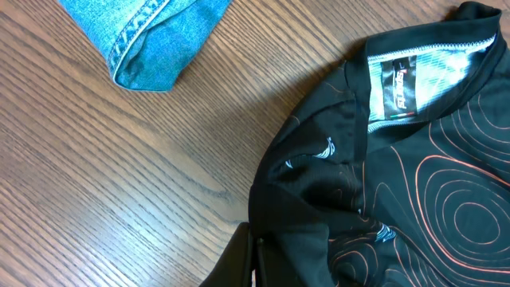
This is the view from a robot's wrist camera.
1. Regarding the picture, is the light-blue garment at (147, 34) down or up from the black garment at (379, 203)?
up
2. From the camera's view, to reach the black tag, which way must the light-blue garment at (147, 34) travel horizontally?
right
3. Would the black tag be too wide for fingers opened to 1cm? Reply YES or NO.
YES
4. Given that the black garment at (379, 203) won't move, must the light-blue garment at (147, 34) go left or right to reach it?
right
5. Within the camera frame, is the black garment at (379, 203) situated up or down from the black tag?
down
